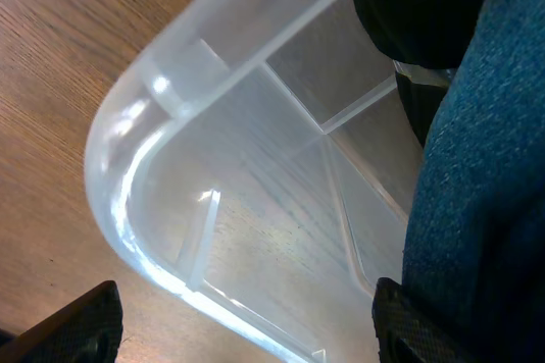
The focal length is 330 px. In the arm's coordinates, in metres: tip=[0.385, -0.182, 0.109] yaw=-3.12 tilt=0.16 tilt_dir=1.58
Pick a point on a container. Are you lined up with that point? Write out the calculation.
Container: pixel (254, 150)
Where the gripper would land: (249, 120)
Gap right in the picture ≈ 0.004 m
Gap up in the picture ≈ -0.020 m
Picture right, in the arm's axes = (cos(yaw), sin(yaw)) = (cos(-3.12), sin(-3.12)) = (-1.000, -0.022)
Picture up, in the arm's axes = (-sin(yaw), cos(yaw)) = (0.022, -1.000)
Move = gap right × picture right + gap up × picture up = 0.004 × (-1.000, -0.022) + (-0.020) × (0.022, -1.000) = (-0.004, 0.020) m
New position = tip + move = (0.385, -0.182) + (-0.004, 0.020) = (0.381, -0.162) m
Distance to move = √((-0.004)² + 0.020²) = 0.02040 m
Lined up (within 0.02 m)? 0.02040 ≥ 0.02, so no
